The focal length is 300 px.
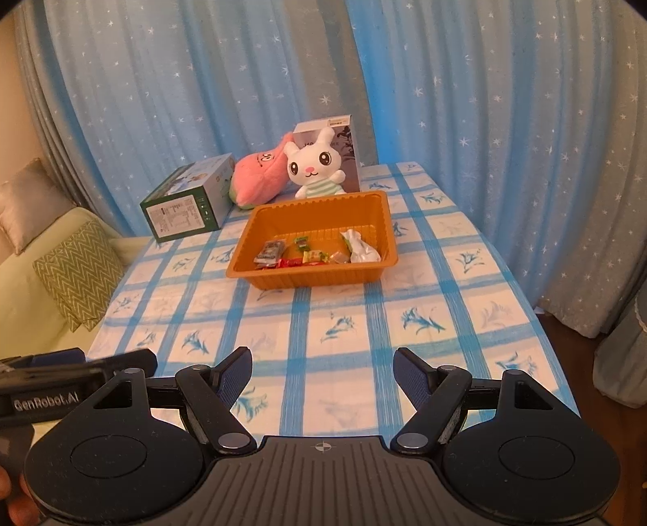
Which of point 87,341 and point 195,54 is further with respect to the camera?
point 87,341

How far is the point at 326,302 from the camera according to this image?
1.564 feet

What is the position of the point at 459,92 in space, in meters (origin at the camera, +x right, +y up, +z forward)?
(0.372, 0.476, 0.684)

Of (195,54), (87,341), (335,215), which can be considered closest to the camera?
(335,215)

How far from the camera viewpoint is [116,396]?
6.7 cm

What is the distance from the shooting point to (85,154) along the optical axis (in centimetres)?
109.3

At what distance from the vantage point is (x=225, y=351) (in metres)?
0.435

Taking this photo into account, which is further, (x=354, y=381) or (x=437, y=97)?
(x=437, y=97)

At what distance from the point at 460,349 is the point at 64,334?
5.132 feet

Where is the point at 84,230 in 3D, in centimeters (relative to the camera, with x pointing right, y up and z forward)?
(-110.8, 16.9, 109.0)

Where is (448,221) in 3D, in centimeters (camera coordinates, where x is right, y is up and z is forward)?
(25.3, 8.6, 58.0)

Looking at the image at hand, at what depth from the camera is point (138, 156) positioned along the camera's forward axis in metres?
1.090

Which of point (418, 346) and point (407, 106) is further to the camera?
point (407, 106)

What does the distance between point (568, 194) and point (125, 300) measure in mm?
1320

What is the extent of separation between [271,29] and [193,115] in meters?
0.394

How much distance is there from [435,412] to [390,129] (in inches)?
35.87

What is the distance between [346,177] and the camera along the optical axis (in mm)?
708

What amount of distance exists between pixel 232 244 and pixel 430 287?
431 millimetres

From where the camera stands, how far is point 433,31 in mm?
582

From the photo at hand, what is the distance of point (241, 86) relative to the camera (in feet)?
2.682

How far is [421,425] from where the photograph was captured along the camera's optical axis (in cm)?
6.0

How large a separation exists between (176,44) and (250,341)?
0.965 meters

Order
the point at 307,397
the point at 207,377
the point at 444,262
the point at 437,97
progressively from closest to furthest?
the point at 207,377
the point at 307,397
the point at 444,262
the point at 437,97
